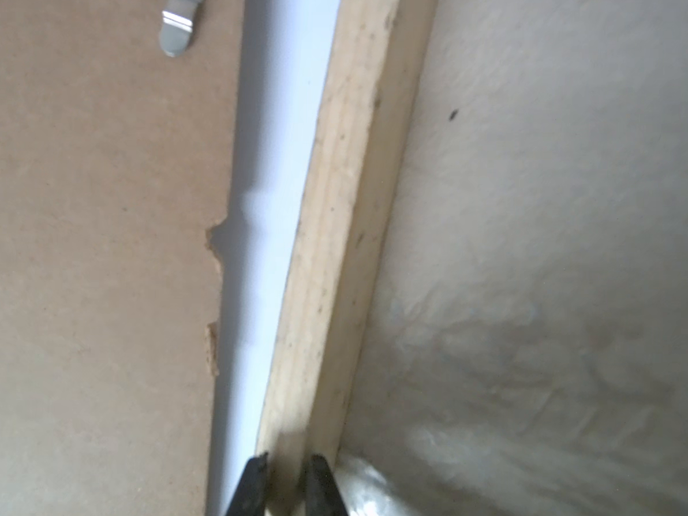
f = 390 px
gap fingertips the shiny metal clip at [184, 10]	5 in
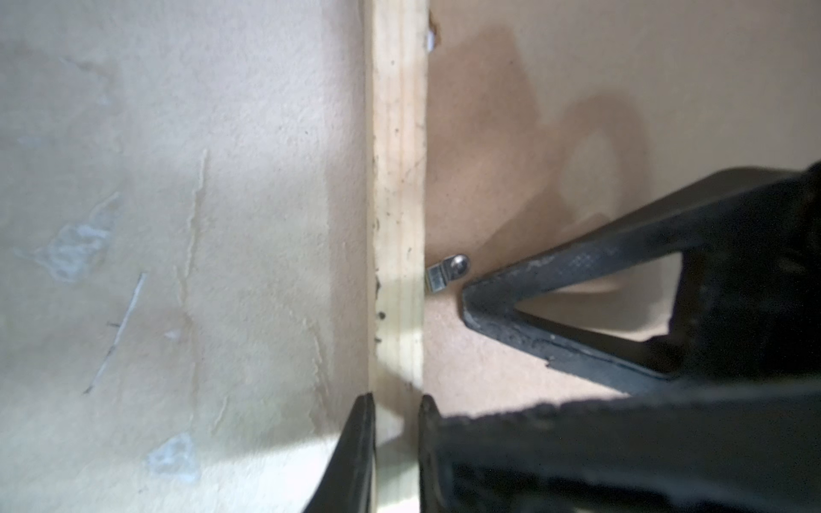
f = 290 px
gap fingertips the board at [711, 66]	7 in
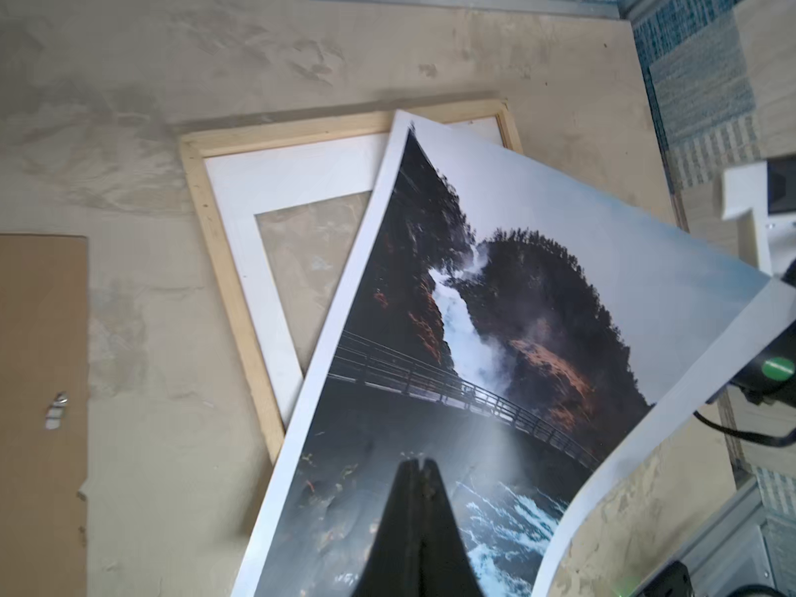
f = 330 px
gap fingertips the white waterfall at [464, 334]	10 in
